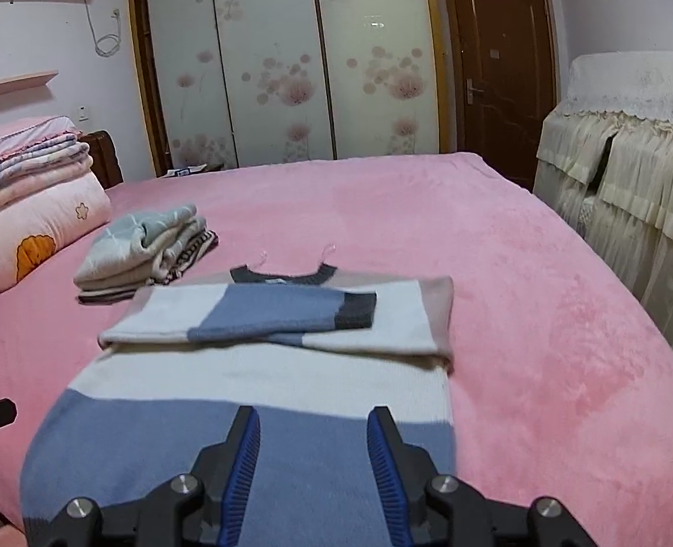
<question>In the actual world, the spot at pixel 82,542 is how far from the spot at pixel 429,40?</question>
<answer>Going straight from the spot at pixel 82,542 to the spot at pixel 429,40 covers 99.1 inches.</answer>
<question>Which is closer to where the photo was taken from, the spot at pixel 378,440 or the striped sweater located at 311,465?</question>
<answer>Comparing the spot at pixel 378,440 and the striped sweater located at 311,465, the smaller distance from the camera belongs to the spot at pixel 378,440.</answer>
